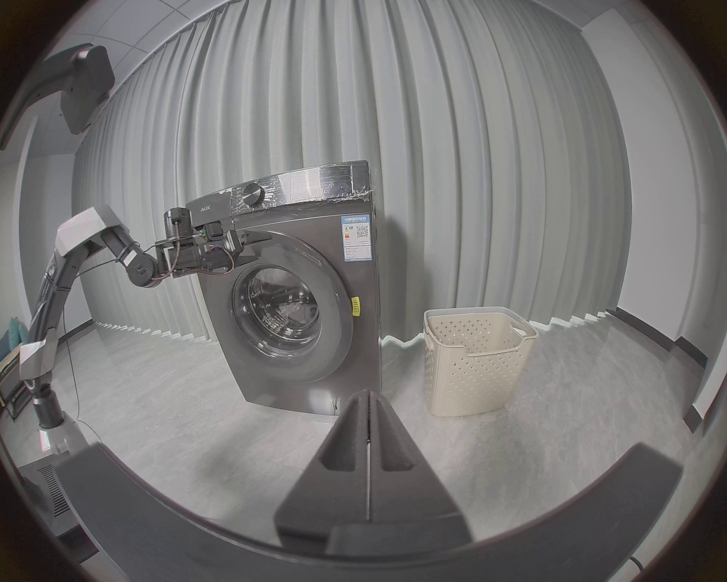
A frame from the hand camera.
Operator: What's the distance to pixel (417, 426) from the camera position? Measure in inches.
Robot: 24.5 inches.
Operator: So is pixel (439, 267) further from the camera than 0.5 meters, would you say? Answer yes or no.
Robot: Yes.
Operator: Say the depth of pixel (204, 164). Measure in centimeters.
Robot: 85.7 centimeters.
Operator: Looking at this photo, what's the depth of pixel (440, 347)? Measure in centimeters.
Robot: 55.0 centimeters.
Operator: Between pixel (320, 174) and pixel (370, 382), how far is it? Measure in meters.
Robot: 0.612 meters.
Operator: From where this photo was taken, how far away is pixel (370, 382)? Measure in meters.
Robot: 0.603 meters.
